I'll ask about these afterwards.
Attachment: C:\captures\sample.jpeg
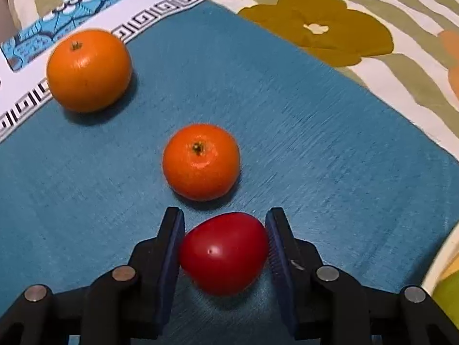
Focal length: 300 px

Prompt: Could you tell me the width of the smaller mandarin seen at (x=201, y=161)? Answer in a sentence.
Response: The real-world width of the smaller mandarin seen at (x=201, y=161) is close to 3.8cm.

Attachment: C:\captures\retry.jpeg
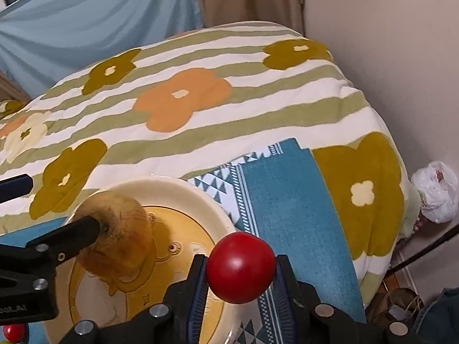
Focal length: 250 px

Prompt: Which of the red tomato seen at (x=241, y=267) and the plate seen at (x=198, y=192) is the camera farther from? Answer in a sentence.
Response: Given the red tomato seen at (x=241, y=267) and the plate seen at (x=198, y=192), the farther one from the lens is the plate.

